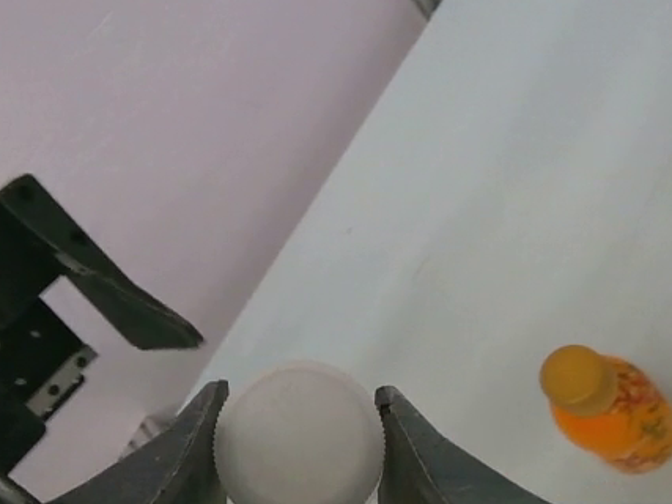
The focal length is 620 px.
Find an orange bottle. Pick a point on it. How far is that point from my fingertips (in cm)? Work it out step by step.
Where the fingertips would meet: at (305, 391), depth ≈ 14.9 cm
Orange bottle: at (609, 408), depth ≈ 36.7 cm
Forward = object depth − fingertip depth = 36.7 − 14.9 = 21.8 cm
Right of the fingertips ≈ 18.1 cm
Down from the fingertips ≈ 3.5 cm
Distance = √(forward² + right² + down²) = √(21.8² + 18.1² + 3.5²) = 28.5 cm
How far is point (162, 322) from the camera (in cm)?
28.3
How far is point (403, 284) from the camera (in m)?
0.662
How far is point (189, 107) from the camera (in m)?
0.775
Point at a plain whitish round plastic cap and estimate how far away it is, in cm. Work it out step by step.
Pixel: (298, 448)
Edges: (226, 487), (376, 412)
Apparent span = √((376 − 226)² + (487 − 412)²) = 168 px
Physical span ≈ 3.1 cm
Depth = focal length × physical span / apparent span = 620 × 3.1 / 168 = 11.4 cm
